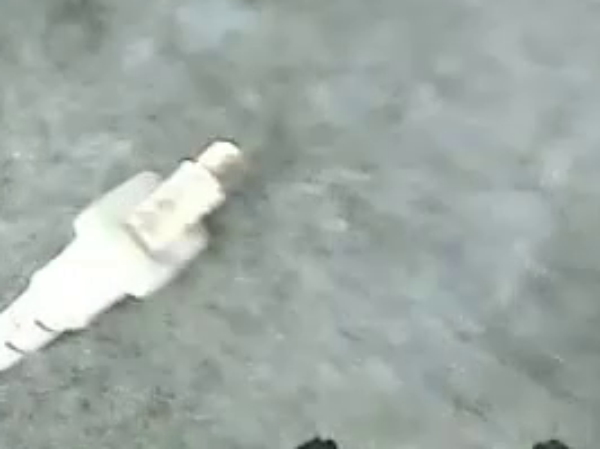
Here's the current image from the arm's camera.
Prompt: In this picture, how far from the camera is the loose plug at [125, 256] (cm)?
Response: About 15.9 cm.

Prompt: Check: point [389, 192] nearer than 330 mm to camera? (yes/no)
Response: yes

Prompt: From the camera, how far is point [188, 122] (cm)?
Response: That's 16.2 cm.

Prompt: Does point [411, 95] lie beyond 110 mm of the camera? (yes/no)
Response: yes

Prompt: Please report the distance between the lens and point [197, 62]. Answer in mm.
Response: Roughly 160 mm from the viewpoint.

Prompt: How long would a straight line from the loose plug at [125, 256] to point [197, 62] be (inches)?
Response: approx 1.2 in

